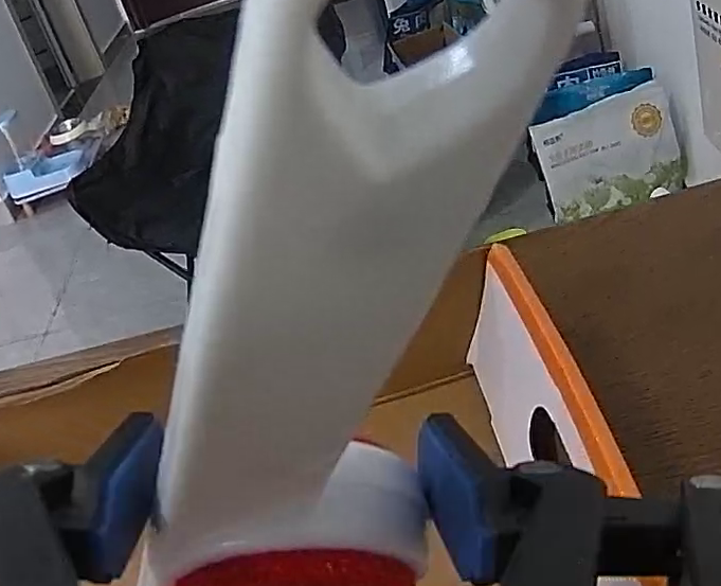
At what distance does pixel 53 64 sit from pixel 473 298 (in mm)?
3484

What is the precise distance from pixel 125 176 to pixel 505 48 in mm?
1515

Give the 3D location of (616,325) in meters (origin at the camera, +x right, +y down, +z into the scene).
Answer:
(0.129, 0.017, 0.384)

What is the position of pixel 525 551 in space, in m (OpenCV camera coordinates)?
(0.018, 0.027, 0.079)

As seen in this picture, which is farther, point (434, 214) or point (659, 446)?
point (659, 446)

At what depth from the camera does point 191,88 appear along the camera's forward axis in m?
1.582

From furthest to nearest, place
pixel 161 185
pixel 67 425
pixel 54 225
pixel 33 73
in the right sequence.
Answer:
pixel 33 73 → pixel 54 225 → pixel 161 185 → pixel 67 425

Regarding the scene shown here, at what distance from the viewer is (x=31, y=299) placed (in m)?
2.184

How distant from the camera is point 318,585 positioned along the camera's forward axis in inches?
4.53

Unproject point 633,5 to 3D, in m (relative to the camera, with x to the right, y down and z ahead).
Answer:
(0.593, -0.600, 1.535)

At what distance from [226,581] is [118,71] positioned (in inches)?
157.08

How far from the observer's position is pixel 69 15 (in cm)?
356.7

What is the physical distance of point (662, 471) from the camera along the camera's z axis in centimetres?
30.7

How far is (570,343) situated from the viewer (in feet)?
1.262

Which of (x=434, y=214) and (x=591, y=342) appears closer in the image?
(x=434, y=214)

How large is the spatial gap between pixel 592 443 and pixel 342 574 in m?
0.153

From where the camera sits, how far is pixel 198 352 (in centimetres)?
8.5

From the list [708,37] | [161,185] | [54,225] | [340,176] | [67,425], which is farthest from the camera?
[54,225]

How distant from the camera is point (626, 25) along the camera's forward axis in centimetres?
163.4

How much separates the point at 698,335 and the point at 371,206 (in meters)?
0.332

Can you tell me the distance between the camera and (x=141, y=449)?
11.4cm

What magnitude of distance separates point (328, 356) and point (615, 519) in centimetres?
4.1
